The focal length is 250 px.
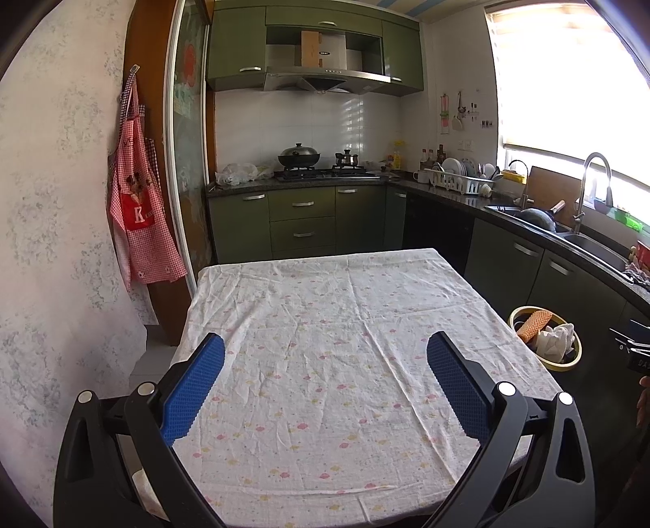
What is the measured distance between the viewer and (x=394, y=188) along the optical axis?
1.63 m

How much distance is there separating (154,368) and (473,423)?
1488 millimetres

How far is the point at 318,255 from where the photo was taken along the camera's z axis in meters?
1.84

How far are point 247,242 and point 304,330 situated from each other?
4.522 feet

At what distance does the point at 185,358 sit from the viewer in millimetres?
331

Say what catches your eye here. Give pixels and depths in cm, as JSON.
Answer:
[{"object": "bench", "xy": [325, 325], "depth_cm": 41.9}, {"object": "red checked apron", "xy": [140, 211], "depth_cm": 83.5}]

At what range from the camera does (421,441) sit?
217 mm

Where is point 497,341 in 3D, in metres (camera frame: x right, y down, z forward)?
(0.306, 0.129, 0.346)

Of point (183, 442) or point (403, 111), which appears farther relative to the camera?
point (403, 111)

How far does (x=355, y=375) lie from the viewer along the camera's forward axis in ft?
1.05

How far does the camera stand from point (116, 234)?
2.682ft

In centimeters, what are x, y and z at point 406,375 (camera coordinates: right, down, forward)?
(11.7, 15.0, 31.2)

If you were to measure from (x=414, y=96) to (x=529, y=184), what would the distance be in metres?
1.34

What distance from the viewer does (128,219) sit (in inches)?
32.17

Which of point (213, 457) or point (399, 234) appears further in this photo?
point (399, 234)

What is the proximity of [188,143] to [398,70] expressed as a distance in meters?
1.68

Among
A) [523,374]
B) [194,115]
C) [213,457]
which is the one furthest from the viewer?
[194,115]

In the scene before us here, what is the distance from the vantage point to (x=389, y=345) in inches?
14.59
